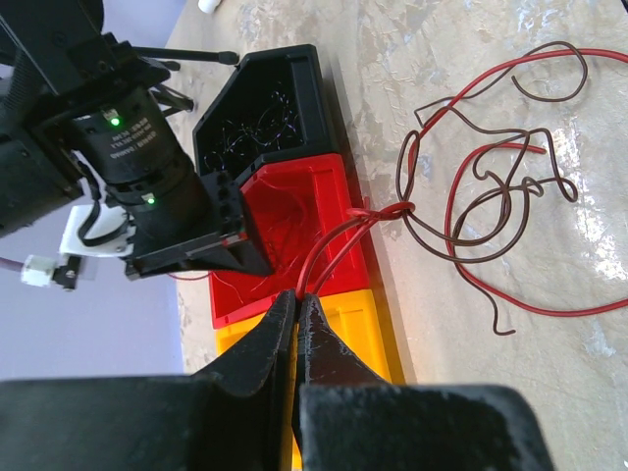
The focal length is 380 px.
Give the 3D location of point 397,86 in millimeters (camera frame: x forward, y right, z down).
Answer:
(321, 65, -128)

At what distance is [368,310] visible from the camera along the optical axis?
297mm

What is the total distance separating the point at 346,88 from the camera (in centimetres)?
36.9

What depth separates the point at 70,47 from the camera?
18.2 centimetres

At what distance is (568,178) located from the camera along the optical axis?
0.725 ft

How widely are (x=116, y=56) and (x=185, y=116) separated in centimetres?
51.8

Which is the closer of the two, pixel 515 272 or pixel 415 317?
pixel 515 272

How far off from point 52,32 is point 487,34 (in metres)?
0.259

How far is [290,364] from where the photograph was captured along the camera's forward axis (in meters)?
0.083

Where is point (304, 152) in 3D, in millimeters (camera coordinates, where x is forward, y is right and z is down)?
(334, -14, -75)

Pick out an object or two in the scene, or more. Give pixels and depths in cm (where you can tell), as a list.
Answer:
- black bin [260, 109]: 41.7 cm
- red wire [311, 260]

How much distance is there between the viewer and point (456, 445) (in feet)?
0.099

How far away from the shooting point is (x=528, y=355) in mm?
235

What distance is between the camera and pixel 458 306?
0.891 feet

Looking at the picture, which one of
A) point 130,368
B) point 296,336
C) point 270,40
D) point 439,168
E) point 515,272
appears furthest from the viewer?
point 130,368

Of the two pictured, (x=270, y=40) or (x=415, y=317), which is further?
(x=270, y=40)

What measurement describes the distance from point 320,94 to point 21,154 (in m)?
0.236
